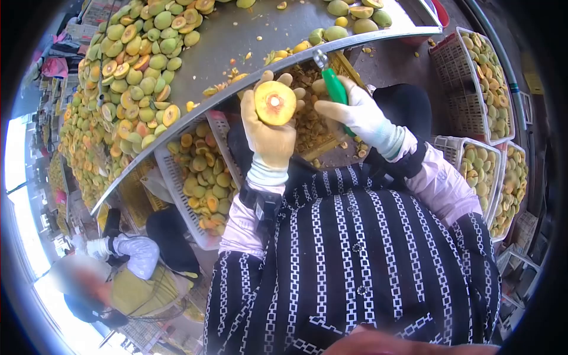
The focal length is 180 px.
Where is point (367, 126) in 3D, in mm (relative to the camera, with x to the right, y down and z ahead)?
(112, -68, 211)

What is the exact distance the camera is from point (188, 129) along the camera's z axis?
653 millimetres

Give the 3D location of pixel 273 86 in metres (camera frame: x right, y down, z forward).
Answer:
(-0.013, -0.135, 0.242)

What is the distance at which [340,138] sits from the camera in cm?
26.1

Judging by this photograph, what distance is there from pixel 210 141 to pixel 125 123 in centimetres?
34.3

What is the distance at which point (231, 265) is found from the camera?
0.246 metres

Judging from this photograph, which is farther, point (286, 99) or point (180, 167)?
point (180, 167)

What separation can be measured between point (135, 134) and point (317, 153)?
58.3cm

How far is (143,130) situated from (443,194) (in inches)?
30.02

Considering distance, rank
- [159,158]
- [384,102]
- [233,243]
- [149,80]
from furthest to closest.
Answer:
[159,158]
[149,80]
[384,102]
[233,243]

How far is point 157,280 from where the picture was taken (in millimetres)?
506

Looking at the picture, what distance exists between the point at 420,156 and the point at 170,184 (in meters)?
0.845

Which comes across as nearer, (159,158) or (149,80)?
(149,80)

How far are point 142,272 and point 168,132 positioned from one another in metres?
0.512

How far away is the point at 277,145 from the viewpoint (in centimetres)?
26.5

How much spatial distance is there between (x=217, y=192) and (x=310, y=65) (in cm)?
67.9

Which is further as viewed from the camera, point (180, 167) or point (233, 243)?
point (180, 167)

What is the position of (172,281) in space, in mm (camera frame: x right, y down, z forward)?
(-516, 488, 636)

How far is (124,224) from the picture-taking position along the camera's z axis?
1.094 m

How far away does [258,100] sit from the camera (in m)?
0.243

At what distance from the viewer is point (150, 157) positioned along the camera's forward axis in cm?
86.5

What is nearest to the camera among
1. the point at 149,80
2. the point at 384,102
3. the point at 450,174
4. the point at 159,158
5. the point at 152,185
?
the point at 450,174

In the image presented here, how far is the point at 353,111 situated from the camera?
21.1cm
